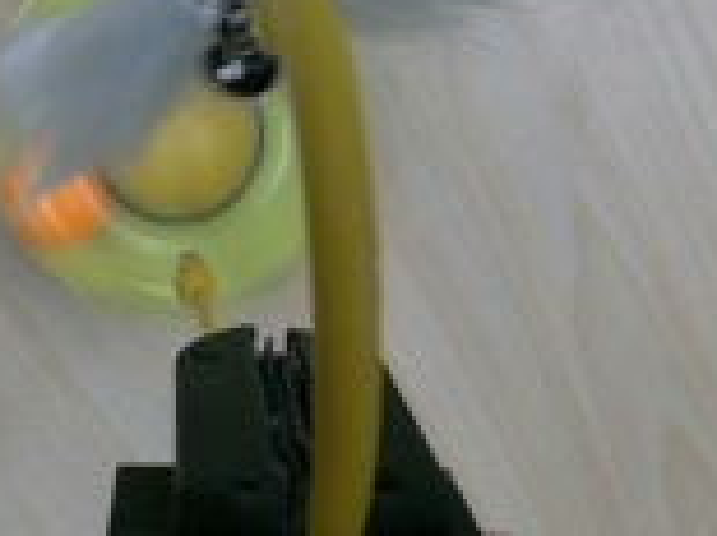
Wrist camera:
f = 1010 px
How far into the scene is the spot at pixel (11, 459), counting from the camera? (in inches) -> Approximately 11.1 inches.
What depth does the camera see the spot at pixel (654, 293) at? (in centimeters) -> That's 32.7 centimeters.
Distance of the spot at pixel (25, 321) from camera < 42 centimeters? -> yes
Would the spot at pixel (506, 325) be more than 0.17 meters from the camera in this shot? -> yes
